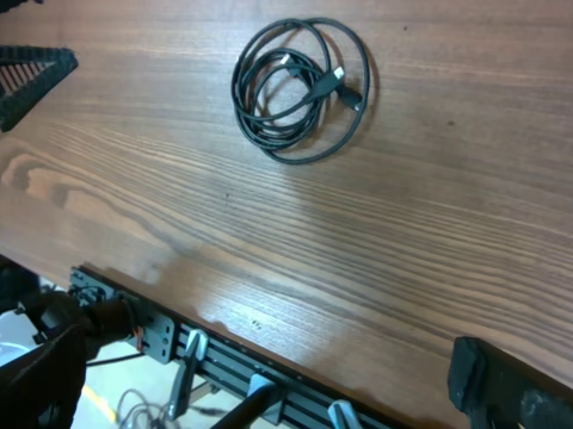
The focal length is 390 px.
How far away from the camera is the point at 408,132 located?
15.59 inches

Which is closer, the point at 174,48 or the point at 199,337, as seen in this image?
the point at 199,337

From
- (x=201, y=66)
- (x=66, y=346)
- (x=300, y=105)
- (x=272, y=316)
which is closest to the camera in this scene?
(x=66, y=346)

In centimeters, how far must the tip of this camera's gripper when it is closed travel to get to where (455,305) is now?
33.6

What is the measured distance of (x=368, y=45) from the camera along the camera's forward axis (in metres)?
0.41

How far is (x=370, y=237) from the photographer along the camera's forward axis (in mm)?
417

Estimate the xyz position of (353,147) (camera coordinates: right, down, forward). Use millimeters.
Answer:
(73, -73, 423)

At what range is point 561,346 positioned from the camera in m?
0.34

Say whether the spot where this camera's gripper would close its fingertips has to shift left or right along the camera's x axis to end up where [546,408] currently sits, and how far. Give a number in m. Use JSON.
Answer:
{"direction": "right", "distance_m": 0.048}

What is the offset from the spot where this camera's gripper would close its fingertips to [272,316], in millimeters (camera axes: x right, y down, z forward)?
(-14, 91, 381)

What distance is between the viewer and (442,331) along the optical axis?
387 millimetres

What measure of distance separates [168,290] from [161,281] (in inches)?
0.69

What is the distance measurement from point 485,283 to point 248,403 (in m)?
0.27

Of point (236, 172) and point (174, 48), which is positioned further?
point (174, 48)

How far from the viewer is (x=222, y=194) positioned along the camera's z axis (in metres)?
0.51

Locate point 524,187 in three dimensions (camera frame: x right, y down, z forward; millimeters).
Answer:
(213, -24, 352)

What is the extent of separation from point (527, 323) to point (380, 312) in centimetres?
13.2

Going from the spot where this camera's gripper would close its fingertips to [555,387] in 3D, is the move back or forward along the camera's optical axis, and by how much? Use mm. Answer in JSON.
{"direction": "back", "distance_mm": 25}

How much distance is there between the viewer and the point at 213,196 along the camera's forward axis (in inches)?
20.15

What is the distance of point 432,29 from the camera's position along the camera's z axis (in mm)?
383

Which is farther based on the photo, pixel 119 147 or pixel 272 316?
pixel 119 147

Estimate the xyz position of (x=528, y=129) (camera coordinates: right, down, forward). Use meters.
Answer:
(0.215, -0.076, 0.350)

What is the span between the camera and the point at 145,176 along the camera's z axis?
0.57 m

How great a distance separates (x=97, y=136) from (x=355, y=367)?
519mm

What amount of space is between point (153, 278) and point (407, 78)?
0.43 metres

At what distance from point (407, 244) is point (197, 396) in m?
0.35

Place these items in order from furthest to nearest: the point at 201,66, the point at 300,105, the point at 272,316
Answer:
1. the point at 201,66
2. the point at 272,316
3. the point at 300,105
